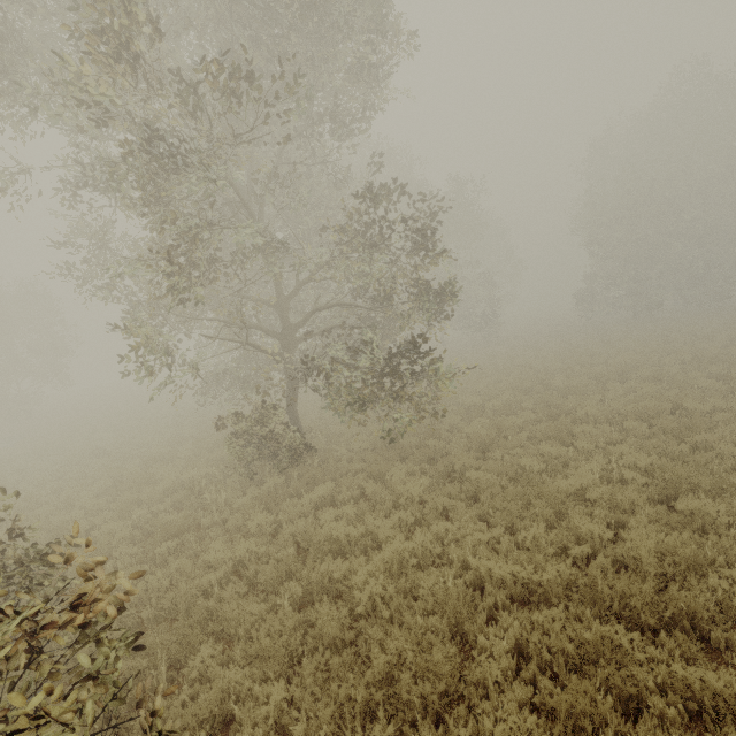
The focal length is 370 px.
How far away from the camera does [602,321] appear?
33.3 meters

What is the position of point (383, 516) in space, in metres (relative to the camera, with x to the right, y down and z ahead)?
(0.35, 3.35, 8.27)

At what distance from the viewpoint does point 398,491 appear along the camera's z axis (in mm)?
8641

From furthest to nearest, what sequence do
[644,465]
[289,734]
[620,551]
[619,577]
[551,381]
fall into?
[551,381]
[644,465]
[620,551]
[619,577]
[289,734]

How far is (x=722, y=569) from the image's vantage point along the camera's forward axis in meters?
5.18

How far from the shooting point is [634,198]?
1113 inches

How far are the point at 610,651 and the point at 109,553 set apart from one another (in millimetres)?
9765

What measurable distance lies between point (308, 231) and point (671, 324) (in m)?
25.0

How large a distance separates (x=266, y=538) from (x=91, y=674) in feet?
16.2

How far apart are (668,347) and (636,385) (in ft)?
25.8

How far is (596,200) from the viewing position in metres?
29.9

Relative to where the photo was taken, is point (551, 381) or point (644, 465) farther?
point (551, 381)

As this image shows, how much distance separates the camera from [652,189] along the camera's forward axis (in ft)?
88.9

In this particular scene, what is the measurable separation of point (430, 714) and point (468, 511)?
12.8ft

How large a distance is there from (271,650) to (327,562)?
1.57m

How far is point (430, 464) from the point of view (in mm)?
10930

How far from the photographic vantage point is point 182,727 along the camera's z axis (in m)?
4.21

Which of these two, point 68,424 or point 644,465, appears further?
point 68,424

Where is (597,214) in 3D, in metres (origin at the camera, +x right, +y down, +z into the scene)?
(17.39, -11.64, 27.89)

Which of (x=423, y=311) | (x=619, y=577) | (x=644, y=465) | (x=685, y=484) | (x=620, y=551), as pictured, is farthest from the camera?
(x=423, y=311)

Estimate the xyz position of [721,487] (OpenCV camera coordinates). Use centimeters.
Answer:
(668, 225, 695)

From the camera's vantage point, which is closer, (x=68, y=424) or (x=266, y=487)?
(x=266, y=487)
